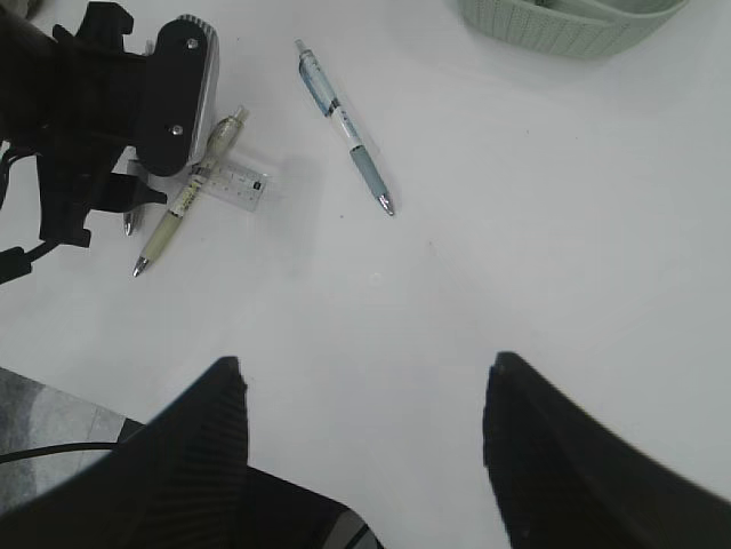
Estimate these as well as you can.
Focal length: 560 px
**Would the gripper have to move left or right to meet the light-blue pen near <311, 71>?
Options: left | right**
left

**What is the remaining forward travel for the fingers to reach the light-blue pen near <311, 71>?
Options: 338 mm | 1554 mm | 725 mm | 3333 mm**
338 mm

